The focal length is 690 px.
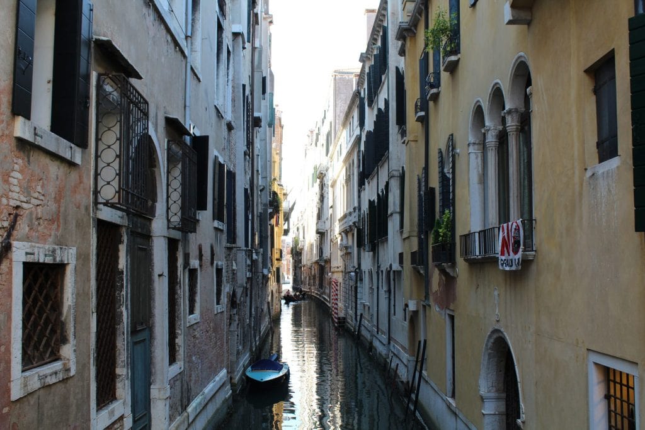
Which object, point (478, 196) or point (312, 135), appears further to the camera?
point (312, 135)

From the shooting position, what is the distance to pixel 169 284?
1038 centimetres

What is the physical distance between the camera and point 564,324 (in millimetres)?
6352

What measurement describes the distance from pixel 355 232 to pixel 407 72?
676 inches

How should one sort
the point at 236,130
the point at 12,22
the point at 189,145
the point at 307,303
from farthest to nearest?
the point at 307,303 → the point at 236,130 → the point at 189,145 → the point at 12,22

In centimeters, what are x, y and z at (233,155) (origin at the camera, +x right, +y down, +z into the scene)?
(-216, -144, 1667)

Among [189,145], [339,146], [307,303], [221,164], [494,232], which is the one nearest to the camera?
[494,232]

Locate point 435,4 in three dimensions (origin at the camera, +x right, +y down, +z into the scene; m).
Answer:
(2.16, -4.03, 13.12)

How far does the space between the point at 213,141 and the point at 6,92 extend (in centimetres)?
893

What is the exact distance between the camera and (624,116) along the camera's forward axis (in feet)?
16.4

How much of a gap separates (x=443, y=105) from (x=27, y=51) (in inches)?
337

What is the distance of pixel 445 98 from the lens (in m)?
12.1

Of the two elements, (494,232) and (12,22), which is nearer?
(12,22)

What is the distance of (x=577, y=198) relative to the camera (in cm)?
599

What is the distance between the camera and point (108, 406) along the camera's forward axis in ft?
23.0

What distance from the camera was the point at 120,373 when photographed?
24.5 feet

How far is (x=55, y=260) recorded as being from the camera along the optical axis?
5367 millimetres

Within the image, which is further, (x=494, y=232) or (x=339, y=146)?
(x=339, y=146)

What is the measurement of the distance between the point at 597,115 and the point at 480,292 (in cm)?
431

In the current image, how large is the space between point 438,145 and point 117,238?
6.94m

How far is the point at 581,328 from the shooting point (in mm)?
5918

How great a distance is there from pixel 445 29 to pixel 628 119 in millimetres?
6688

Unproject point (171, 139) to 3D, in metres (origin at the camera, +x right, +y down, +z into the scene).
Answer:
(-2.16, -1.08, 9.82)
